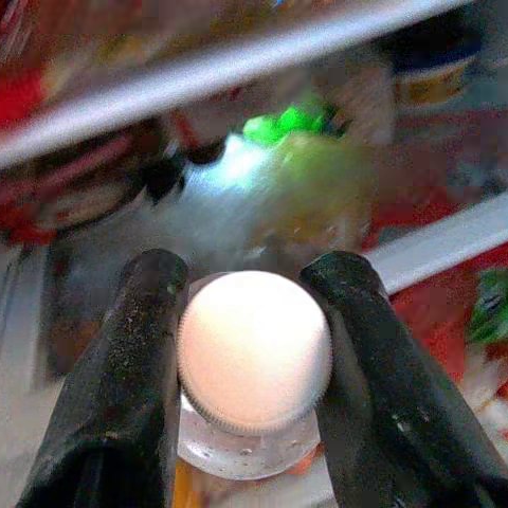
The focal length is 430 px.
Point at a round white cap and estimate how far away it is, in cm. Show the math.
Position in the image: (253, 343)
Endpoints: (255, 271), (255, 434)
Size in the image = 434 - 271 = 163 px
Real size: about 2.9 cm
Depth = focal length * real size / size in the image = 430 * 2.9 / 163 = 7.7 cm
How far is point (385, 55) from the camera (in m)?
0.423
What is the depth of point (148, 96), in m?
0.152
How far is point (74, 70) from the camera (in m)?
0.136
